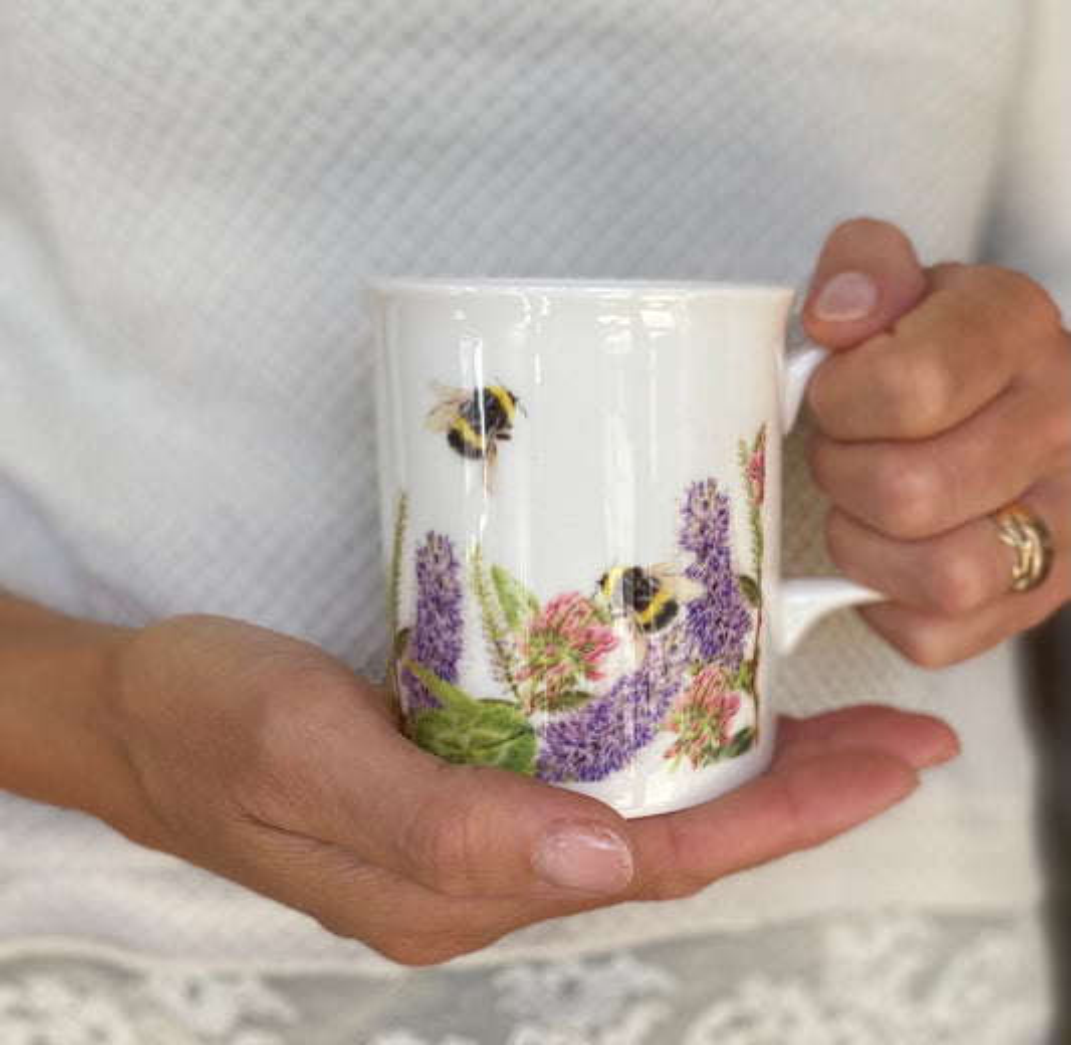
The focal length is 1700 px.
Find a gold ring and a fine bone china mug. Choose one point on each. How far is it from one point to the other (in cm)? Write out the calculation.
Gold ring: at (1025, 545), depth ≈ 33.7 cm
Fine bone china mug: at (589, 529), depth ≈ 29.1 cm
Difference in the image plane ≈ 8.8 cm
Depth difference = 33.7 - 29.1 = 4.6 cm
Straight-line distance = √(difference in the image plane² + depth difference²) = √(8.8² + 4.6²) = 9.9 cm
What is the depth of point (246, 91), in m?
0.35
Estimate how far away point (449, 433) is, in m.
0.29
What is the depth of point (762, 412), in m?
0.31
